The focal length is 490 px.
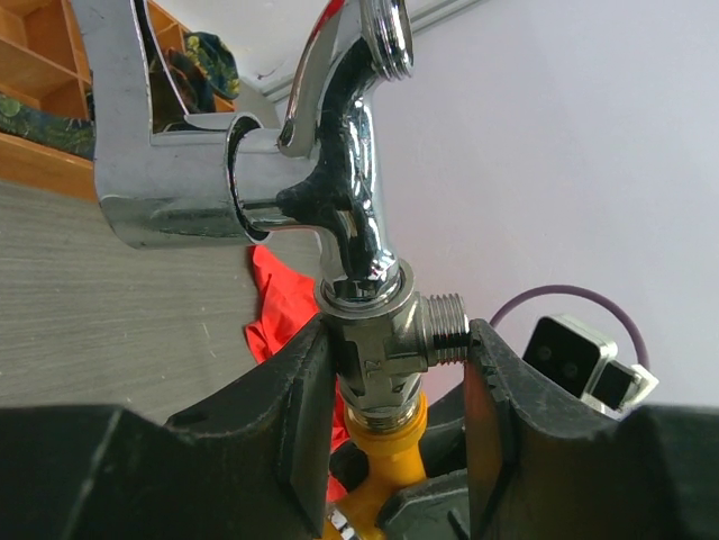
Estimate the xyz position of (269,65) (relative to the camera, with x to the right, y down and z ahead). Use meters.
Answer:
(-0.159, -0.363, 0.881)

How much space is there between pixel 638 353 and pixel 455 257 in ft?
1.099

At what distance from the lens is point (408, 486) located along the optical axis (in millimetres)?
165

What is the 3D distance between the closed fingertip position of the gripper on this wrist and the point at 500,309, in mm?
697

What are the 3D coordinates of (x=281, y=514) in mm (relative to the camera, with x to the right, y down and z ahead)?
(-12, 38, 75)

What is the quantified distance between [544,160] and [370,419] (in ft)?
2.493

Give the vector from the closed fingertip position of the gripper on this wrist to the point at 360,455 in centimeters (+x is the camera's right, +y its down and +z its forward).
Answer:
(-1.1, 4.9, 3.0)

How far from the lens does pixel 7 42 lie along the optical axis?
37.4 centimetres

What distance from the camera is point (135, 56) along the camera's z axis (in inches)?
4.32

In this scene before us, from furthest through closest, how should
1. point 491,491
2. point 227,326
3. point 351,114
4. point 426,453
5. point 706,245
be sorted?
1. point 706,245
2. point 227,326
3. point 426,453
4. point 351,114
5. point 491,491

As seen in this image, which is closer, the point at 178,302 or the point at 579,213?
the point at 178,302

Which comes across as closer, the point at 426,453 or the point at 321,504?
the point at 321,504

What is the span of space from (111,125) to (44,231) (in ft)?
1.135

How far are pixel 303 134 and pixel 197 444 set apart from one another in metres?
0.074

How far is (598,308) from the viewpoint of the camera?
0.758 meters

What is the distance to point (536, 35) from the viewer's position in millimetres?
807

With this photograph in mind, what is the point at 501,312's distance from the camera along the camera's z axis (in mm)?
803

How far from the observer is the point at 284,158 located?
107 mm

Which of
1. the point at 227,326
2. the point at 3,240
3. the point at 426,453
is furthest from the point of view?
the point at 227,326

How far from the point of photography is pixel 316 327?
0.129 meters

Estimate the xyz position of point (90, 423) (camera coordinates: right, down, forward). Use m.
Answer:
(-0.019, 0.011, 0.037)

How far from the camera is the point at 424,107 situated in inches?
34.23

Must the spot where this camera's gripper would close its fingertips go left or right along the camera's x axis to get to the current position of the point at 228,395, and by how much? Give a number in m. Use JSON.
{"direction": "left", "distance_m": 0.034}

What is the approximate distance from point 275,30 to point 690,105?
2.221ft

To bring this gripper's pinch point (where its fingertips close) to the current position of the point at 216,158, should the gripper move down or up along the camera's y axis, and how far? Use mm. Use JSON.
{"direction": "up", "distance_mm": 43}

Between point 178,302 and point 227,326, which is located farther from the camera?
point 227,326

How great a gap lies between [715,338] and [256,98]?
0.865 metres
